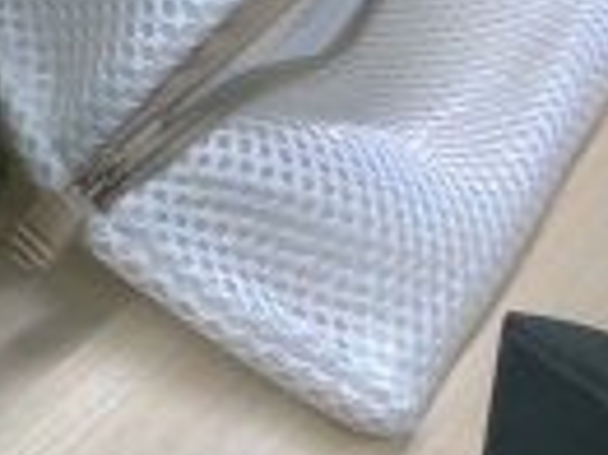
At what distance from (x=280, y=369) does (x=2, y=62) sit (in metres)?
0.080

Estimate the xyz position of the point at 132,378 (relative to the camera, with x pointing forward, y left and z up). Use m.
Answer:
(0.192, 0.033, -0.029)

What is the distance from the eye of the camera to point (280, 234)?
0.205m

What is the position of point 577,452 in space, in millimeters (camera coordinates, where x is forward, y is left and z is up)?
(92, -22, -19)

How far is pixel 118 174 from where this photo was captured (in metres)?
0.189

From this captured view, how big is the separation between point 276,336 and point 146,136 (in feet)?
0.147

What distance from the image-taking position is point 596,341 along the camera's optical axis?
0.100m

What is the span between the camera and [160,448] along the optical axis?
7.24 inches

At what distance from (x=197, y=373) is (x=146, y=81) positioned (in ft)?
0.186

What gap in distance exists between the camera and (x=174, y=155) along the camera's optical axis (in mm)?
194

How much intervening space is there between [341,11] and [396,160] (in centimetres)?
4.9

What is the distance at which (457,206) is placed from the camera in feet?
0.725

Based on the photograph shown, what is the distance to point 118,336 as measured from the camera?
19.7 centimetres

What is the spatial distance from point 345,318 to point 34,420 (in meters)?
0.063

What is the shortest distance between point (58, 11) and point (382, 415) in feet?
0.316

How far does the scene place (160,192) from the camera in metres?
0.195

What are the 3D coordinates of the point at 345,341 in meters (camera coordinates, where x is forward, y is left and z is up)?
(0.199, -0.007, -0.022)

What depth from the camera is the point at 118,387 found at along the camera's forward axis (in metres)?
0.190
